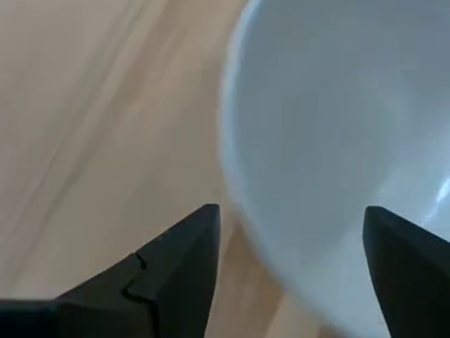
**Question:** is the white bowl at pixel x=409, y=105 left of the jaws
Return JSON.
**Answer:** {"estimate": false}

**Question:** From the hand camera, give the white bowl at pixel x=409, y=105's vertical offset from the gripper centerline. Report lengths in cm. Return JSON. Positive means down.
**Answer:** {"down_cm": -0.8}

**Question:** Suppose you drive the end effector forward by 4.6 centimetres. Would you still come up short of the white bowl at pixel x=409, y=105? Return JSON.
**Answer:** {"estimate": true}

